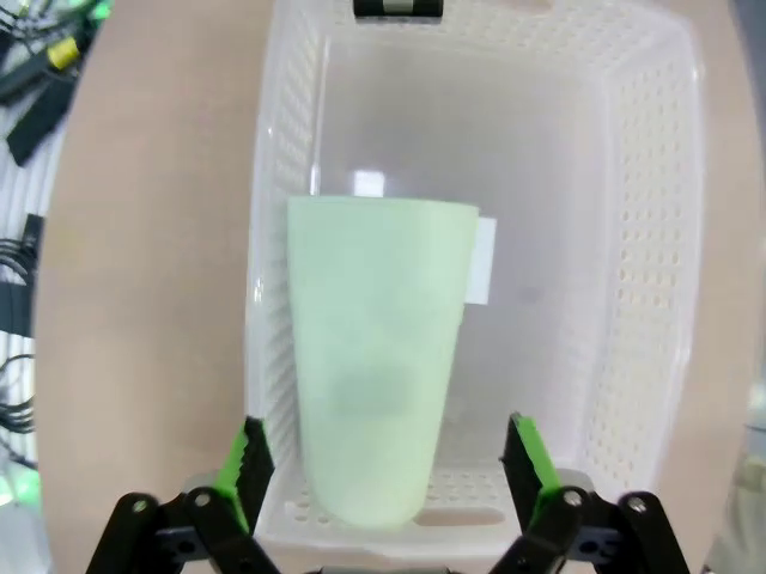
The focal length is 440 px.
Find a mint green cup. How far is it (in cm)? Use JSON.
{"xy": [377, 372], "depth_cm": 16.9}
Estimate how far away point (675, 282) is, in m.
0.192
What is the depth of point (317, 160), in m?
0.259
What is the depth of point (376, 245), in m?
0.152
